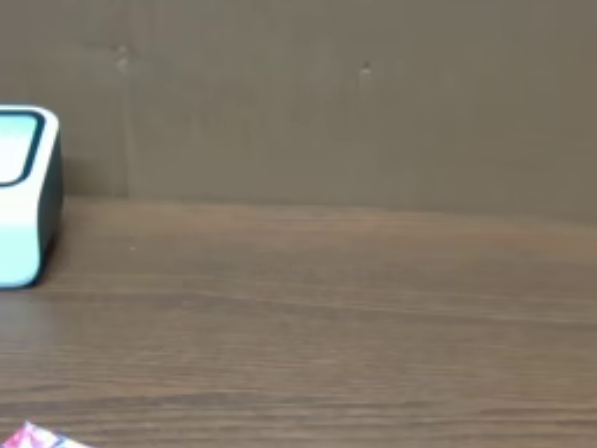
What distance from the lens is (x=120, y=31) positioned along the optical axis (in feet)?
1.936

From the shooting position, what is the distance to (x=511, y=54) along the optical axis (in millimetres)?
570

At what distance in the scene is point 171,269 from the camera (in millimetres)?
529

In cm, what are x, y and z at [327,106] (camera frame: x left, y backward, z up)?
(-2.4, -59.9, 9.3)

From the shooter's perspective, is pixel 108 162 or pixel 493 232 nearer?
pixel 493 232

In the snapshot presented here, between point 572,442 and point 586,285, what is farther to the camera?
point 586,285

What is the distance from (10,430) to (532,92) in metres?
0.434

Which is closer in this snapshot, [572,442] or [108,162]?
[572,442]

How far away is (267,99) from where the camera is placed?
602 millimetres

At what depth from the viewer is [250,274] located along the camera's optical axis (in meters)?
0.522

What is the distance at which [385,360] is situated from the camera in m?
0.431

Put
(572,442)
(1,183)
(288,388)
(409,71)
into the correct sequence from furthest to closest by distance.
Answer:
(409,71) → (1,183) → (288,388) → (572,442)

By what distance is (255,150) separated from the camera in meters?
0.621

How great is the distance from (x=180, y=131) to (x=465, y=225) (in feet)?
0.791

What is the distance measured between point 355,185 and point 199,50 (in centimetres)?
16.4

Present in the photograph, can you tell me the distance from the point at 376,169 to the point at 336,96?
6.8cm

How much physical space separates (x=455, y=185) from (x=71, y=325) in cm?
32.2

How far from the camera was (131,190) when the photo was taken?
0.644 meters

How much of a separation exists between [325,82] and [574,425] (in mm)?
324

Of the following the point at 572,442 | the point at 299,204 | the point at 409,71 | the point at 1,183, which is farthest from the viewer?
the point at 299,204

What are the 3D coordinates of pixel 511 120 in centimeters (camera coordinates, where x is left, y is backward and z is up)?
(-16.8, -59.1, 8.2)

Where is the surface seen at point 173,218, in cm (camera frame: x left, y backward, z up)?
(9.8, -60.6, 0.5)

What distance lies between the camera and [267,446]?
36.5 cm
